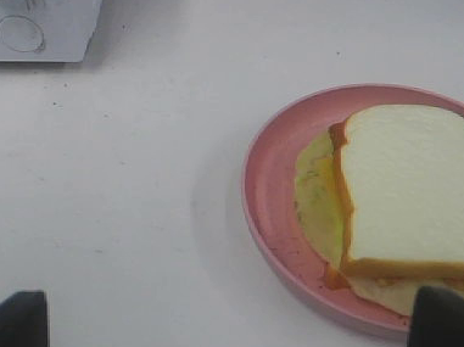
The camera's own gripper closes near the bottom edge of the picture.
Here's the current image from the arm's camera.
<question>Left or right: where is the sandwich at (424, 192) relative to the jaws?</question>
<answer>Right, I think.</answer>
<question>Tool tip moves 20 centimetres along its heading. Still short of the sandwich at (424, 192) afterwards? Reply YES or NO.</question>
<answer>YES.</answer>
